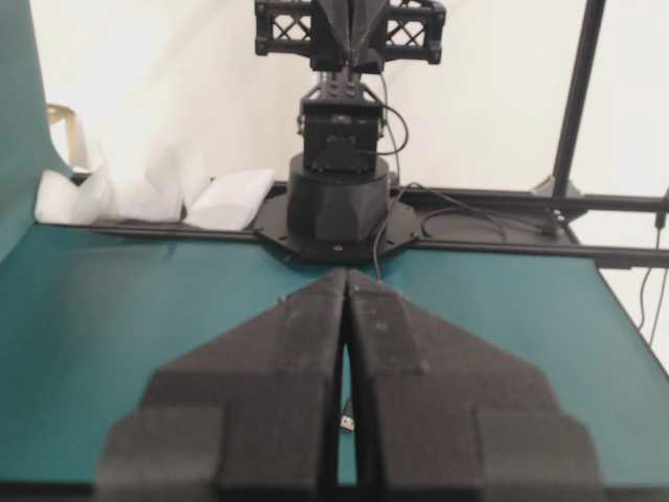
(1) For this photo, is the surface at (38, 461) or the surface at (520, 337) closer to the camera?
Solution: The surface at (38, 461)
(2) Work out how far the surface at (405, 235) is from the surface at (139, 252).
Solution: 28.4 cm
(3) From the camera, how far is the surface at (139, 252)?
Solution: 70.4 cm
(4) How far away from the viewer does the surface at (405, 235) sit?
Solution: 72.0 cm
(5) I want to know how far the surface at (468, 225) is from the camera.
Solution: 78.0 cm
